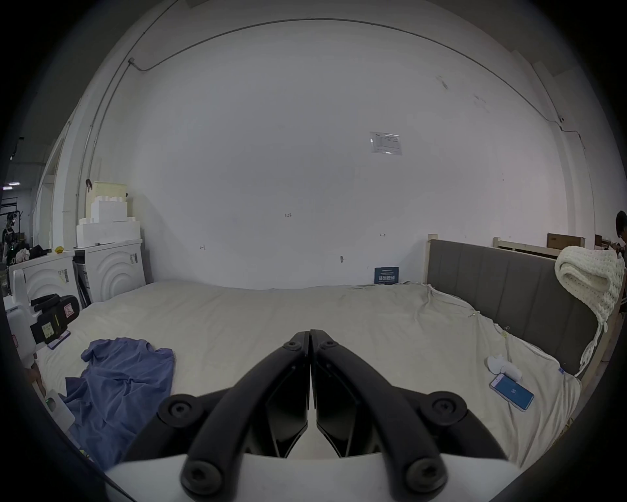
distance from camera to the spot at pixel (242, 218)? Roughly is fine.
1.16 metres
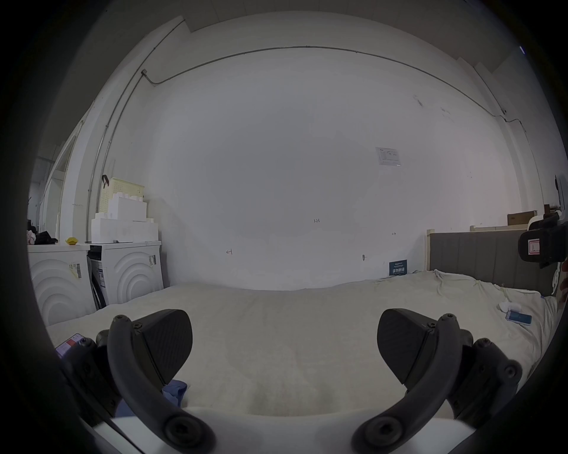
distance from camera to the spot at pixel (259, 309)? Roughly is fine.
0.75 metres
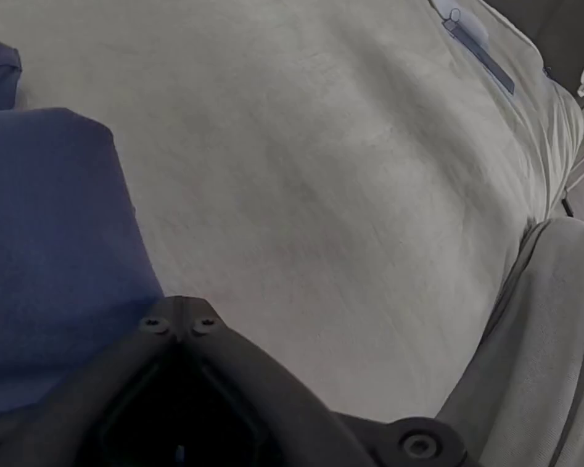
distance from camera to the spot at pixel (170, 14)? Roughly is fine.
0.20 metres
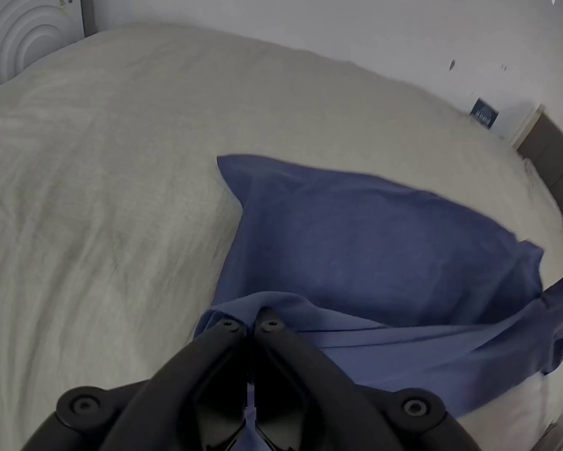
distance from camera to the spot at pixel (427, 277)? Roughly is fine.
0.24 metres
